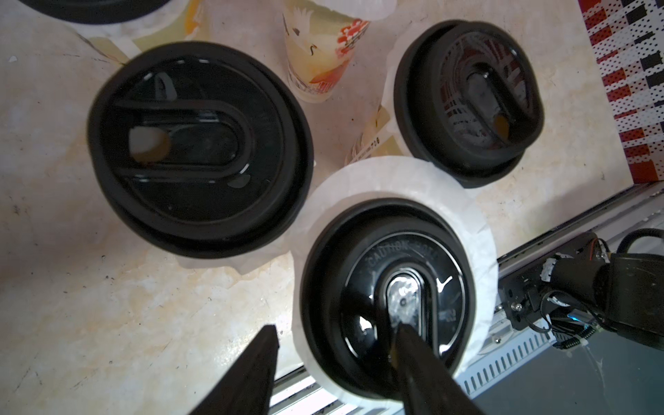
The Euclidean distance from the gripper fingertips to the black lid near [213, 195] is 0.07 m.
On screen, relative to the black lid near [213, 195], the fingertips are lower.
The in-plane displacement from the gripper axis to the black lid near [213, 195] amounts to 0.05 m left and 0.05 m up.
